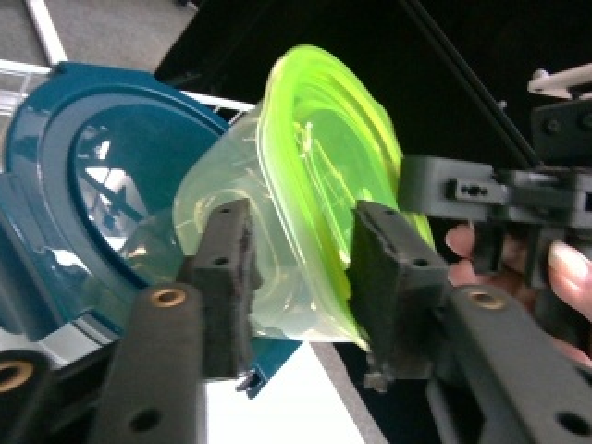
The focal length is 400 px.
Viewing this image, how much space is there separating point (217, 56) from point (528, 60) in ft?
2.840

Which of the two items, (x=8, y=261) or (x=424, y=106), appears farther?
(x=424, y=106)

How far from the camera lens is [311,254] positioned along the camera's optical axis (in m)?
0.115

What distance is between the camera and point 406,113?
1123mm

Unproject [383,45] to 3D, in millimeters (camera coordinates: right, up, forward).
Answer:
(241, 490, 1132)

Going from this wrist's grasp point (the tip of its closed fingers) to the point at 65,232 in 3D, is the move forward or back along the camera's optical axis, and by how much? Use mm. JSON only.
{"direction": "forward", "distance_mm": 20}

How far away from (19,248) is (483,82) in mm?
1121

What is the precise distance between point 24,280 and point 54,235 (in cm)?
1.8

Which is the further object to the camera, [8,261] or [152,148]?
[152,148]

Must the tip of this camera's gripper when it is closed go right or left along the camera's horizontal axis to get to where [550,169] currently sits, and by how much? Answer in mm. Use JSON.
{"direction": "right", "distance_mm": 124}

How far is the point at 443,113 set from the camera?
107.7cm

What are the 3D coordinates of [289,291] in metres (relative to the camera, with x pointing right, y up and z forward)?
(-0.002, -0.022, 0.127)

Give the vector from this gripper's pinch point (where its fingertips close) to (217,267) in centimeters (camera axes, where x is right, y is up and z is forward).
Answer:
(-1.6, -0.1, -3.7)

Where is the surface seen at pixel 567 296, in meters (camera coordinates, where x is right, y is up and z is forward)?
(0.120, -0.033, 0.188)

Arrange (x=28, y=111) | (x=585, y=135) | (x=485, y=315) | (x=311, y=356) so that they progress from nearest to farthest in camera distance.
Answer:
(x=485, y=315)
(x=28, y=111)
(x=585, y=135)
(x=311, y=356)

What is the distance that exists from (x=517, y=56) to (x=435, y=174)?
1.009 metres

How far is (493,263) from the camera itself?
0.204 metres

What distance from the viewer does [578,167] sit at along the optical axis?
20.3 centimetres

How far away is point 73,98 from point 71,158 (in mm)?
38

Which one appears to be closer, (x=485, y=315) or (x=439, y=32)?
(x=485, y=315)

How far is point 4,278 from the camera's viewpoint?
11.8cm

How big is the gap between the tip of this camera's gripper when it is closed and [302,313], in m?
0.025

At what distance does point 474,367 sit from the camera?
61 millimetres

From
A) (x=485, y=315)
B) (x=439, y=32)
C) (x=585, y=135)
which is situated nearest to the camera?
(x=485, y=315)

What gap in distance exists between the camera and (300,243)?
0.376ft

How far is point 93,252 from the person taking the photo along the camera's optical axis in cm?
13.7
